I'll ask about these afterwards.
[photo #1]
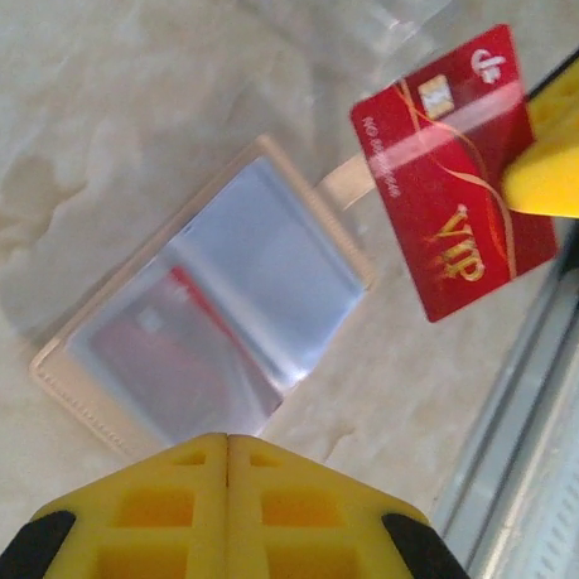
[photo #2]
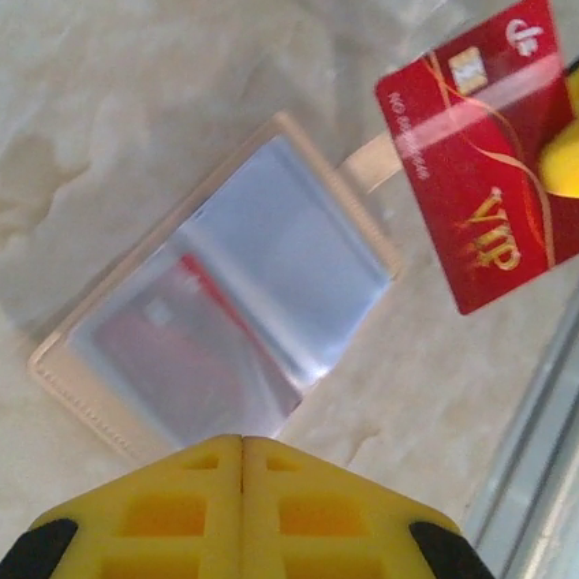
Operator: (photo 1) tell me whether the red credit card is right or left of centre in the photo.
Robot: Right
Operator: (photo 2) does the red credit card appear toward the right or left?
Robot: Right
